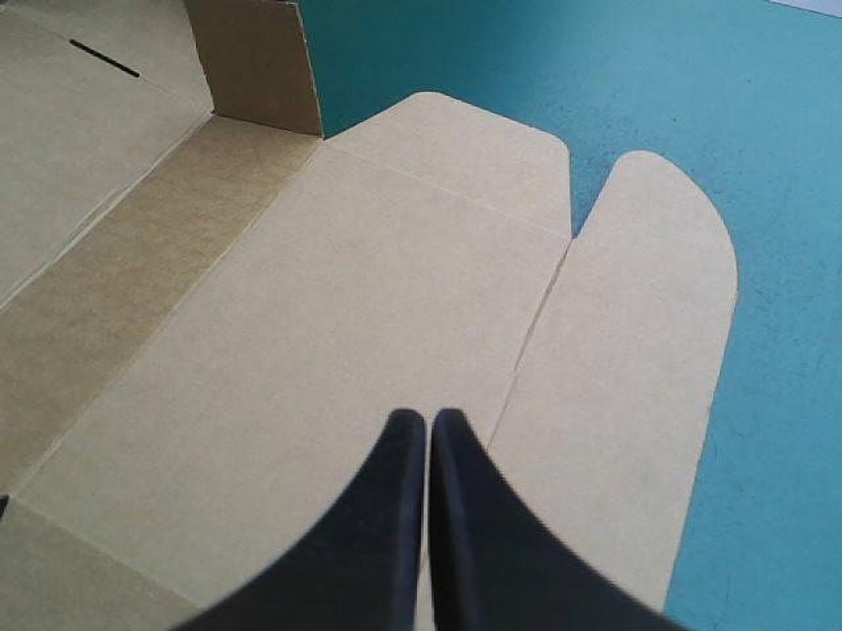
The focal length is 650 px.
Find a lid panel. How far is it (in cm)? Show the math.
Position in the image: (357, 342)
Opposite edges: (150, 576), (479, 205)
Span in the image = √((479 − 150)² + (576 − 205)²) = 496 px
Actual span ≈ 27.1 cm
Distance from the camera = focal length × actual span ÷ span in the image = 650 × 27.1 ÷ 496 = 35.5 cm
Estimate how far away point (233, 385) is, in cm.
33.1
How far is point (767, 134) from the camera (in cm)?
49.0
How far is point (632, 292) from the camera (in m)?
0.387
